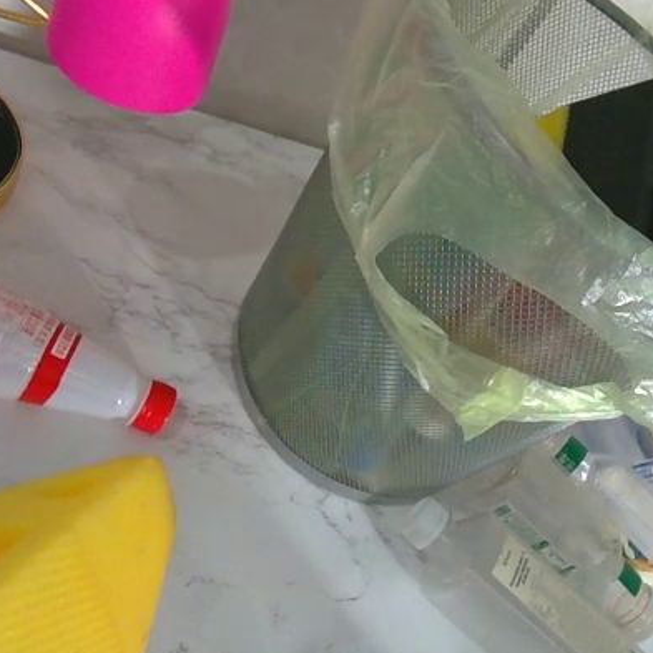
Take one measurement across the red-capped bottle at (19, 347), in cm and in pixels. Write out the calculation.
True size ≈ 5.0 cm
Edges: (0, 397), (36, 307)
Size in pixels = √((36 − 0)² + (397 − 307)²) = 97 px
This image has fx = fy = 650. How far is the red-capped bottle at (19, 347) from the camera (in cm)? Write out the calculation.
Distance = focal length × true size / size in pixels = 650 × 5.0 / 97 = 33.5 cm
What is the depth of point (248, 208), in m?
0.539
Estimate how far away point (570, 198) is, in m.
0.218
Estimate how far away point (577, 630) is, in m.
0.408
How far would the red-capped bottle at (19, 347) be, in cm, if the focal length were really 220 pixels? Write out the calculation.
Distance = focal length × true size / size in pixels = 220 × 5.0 / 97 = 11.3 cm
